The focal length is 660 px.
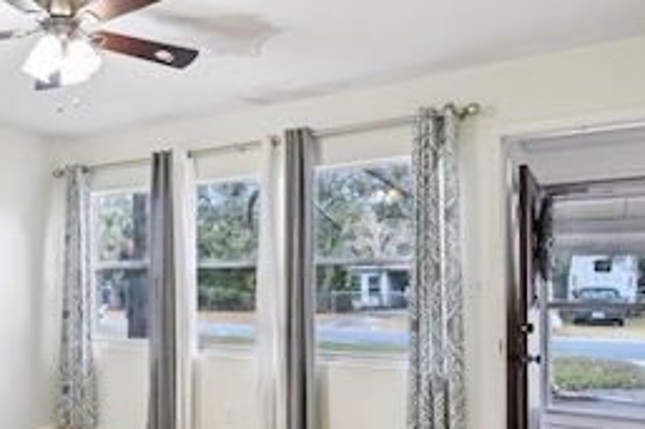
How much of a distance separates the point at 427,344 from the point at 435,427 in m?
0.50

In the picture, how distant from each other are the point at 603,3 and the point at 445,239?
140 cm

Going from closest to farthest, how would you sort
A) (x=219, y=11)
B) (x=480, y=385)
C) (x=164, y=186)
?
(x=219, y=11), (x=480, y=385), (x=164, y=186)

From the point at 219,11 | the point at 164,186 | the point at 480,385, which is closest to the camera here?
the point at 219,11

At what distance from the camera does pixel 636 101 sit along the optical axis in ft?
13.7

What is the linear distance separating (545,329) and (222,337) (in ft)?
7.83

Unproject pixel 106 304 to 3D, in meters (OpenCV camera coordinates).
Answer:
(-1.88, 0.79, 5.52)

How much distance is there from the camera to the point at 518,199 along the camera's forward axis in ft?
15.5

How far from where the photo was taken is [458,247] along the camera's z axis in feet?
14.3

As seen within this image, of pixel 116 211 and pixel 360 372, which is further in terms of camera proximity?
pixel 116 211

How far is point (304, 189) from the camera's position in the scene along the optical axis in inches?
185

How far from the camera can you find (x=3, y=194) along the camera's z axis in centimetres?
498

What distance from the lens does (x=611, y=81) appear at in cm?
425

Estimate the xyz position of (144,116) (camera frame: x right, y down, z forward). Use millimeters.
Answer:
(-1378, -751, 5023)

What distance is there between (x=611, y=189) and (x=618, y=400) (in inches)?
58.9

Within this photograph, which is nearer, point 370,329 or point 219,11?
point 219,11

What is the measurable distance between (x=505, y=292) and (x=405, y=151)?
1.06 meters

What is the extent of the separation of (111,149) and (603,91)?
11.1 feet

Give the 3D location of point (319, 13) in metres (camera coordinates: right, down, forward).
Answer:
(-0.06, -0.94, 3.41)

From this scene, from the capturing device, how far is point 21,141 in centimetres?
523

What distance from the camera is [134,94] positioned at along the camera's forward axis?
4416 mm

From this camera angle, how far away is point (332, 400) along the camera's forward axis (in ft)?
15.1
